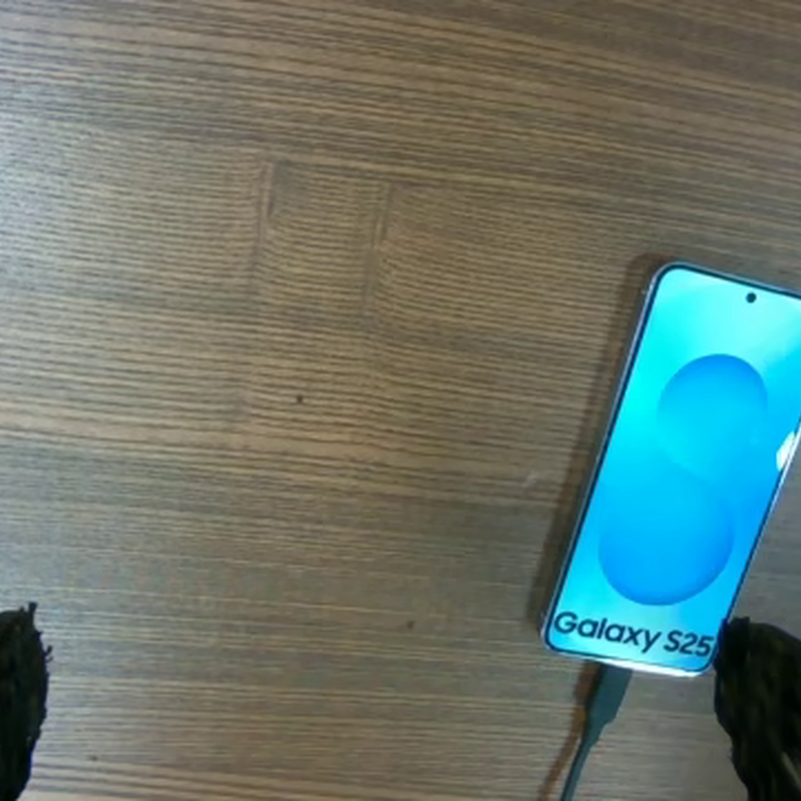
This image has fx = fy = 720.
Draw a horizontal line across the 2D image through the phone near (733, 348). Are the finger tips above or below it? Below
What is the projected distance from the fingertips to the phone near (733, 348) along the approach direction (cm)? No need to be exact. 16 centimetres
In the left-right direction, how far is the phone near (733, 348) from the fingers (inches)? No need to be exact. Right by 5 inches
